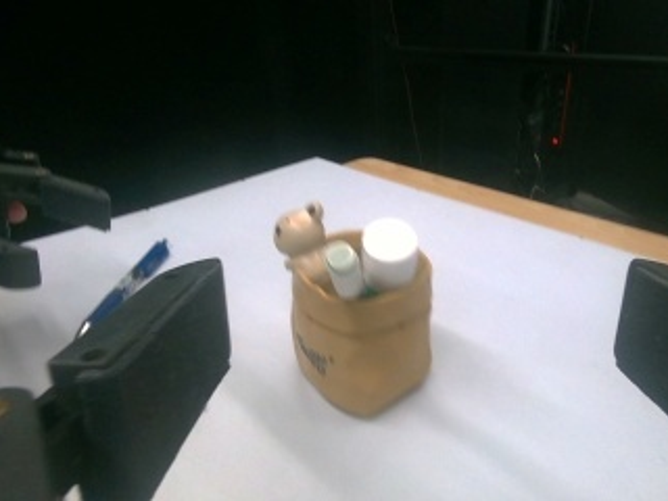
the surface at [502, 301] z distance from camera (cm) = 32.8
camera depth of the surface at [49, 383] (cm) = 29.3
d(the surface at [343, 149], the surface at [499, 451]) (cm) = 142.4
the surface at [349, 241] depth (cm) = 27.3
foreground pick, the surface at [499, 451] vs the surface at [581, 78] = surface at [499, 451]
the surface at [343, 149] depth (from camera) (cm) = 156.8
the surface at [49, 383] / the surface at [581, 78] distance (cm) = 207.9
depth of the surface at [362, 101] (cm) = 152.5
